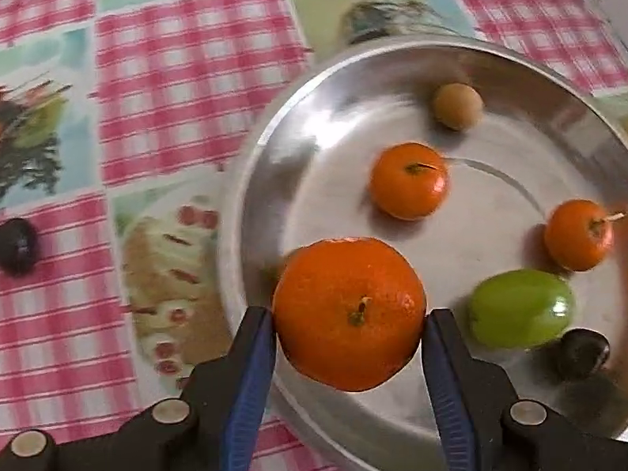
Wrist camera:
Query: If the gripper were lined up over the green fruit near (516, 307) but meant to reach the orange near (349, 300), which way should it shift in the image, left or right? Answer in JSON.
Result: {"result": "left"}
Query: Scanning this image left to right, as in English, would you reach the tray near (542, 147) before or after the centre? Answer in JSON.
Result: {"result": "after"}
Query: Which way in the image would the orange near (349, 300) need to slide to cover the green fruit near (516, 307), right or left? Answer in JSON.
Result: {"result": "right"}
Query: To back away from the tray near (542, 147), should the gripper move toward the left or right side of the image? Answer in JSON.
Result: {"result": "left"}
